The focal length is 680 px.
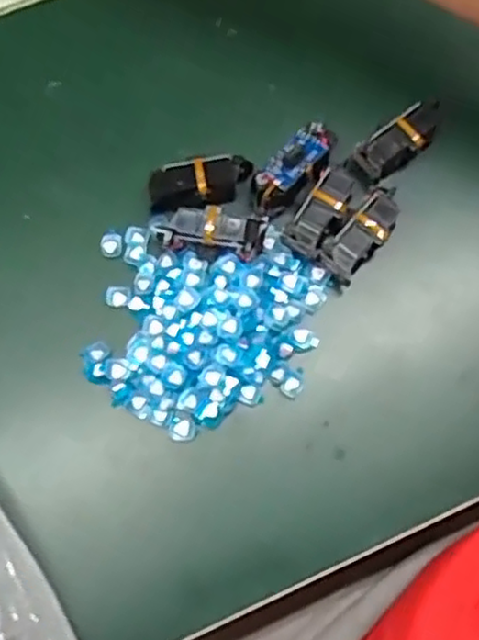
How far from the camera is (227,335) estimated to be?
0.33 m

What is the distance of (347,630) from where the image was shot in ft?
1.46

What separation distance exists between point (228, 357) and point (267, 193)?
86mm

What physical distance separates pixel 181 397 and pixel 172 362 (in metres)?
0.02

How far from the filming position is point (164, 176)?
35.0cm

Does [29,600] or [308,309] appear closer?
[29,600]

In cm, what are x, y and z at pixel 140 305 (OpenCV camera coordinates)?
(-5.0, -0.8, 34.6)

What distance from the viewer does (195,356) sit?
332 millimetres

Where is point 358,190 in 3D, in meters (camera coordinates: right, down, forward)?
(0.063, -0.069, 0.366)

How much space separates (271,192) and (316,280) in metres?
0.05

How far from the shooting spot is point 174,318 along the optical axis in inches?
13.26

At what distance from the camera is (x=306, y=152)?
13.77 inches

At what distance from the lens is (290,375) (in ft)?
1.11

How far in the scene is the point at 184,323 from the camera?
0.34 meters

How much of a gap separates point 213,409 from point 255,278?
0.07 metres

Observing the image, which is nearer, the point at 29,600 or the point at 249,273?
the point at 29,600

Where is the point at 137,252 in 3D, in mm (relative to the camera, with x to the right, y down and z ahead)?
(-53, -35, 352)

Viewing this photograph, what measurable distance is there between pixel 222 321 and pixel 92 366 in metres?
0.07

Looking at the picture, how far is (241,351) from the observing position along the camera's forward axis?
331 mm
